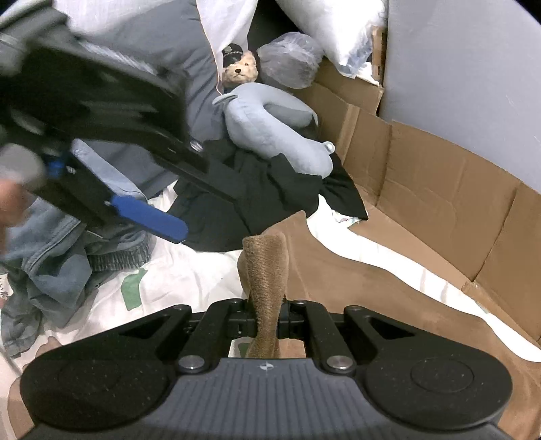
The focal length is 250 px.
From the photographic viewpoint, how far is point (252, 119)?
50.9cm

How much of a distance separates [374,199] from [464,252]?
0.270m

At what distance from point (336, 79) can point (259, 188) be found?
14.64 inches

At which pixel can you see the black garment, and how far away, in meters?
(270, 193), 0.462 meters

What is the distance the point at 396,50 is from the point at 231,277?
2.047 feet

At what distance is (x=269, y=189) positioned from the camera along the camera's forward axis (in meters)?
0.464

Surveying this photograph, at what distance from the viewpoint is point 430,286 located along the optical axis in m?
0.363

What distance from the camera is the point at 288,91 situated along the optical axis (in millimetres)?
671

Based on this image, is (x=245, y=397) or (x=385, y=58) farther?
(x=385, y=58)

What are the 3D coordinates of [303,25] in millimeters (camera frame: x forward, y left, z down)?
(538, -87, -591)

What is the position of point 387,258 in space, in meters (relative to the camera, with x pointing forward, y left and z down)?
(0.425, -0.209, 0.049)

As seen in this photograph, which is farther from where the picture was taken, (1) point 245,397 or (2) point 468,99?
(2) point 468,99

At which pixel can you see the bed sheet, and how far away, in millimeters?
(189, 270), 364 millimeters

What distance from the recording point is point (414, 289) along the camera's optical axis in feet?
1.145

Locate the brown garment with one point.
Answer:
(372, 291)

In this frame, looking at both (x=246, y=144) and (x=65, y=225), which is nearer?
(x=65, y=225)

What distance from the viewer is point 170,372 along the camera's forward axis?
0.174 feet

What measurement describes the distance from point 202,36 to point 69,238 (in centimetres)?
57.5

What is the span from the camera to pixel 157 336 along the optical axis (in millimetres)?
65

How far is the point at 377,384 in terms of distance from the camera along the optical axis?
0.155ft

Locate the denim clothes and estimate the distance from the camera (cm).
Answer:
[57,250], 24.7 cm
